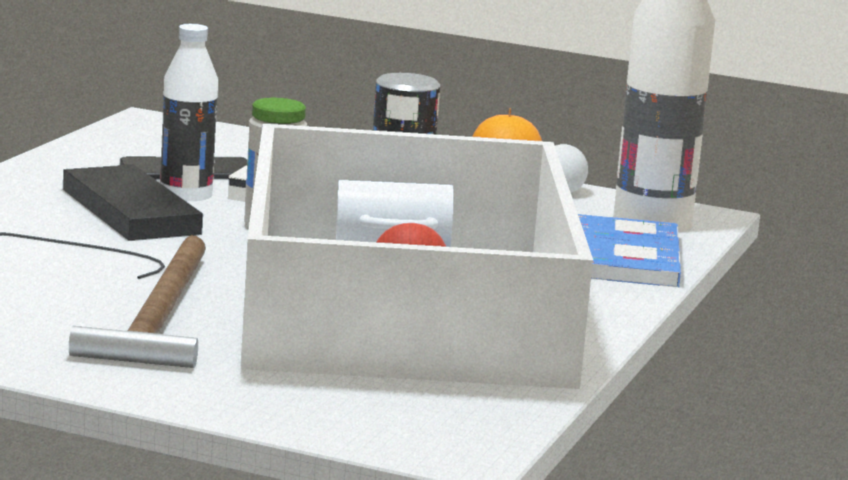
What's the depth of the box seen at (x=132, y=202) in this frame? Tell me briefly. The box seen at (x=132, y=202) sits 2.40 m from the camera.
In the actual world, the book seen at (x=633, y=250) is how far from the box seen at (x=132, y=202)? Answer in a sentence. In the real scene, the book seen at (x=633, y=250) and the box seen at (x=132, y=202) are separated by 0.52 m, point to point.
What is the distance between the camera and the book seen at (x=633, y=250)? Answer in a sentence. From the lens, the book seen at (x=633, y=250) is about 2.39 m away.
Taking the bottle seen at (x=189, y=118) as the reference, how far behind it is the spot at (x=319, y=29) in depth? Answer in a sentence. Relative to the camera, the spot at (x=319, y=29) is deeper than the bottle seen at (x=189, y=118) by 4.61 m.
What's the depth to the hammer seen at (x=148, y=321)? Answer in a sentence. In this image, the depth of the hammer seen at (x=148, y=321) is roughly 2.05 m.
Estimate how far from the lens the spot at (x=823, y=112) is. Tell me briefly. The camera depth at the spot at (x=823, y=112) is 6.52 m.
Which is further into the scene, the spot at (x=629, y=330) or the spot at (x=97, y=126)? Answer in a sentence. As for the spot at (x=629, y=330) and the spot at (x=97, y=126), the farther away is the spot at (x=97, y=126).
the spot at (x=381, y=286) further from lens than the spot at (x=10, y=118) No
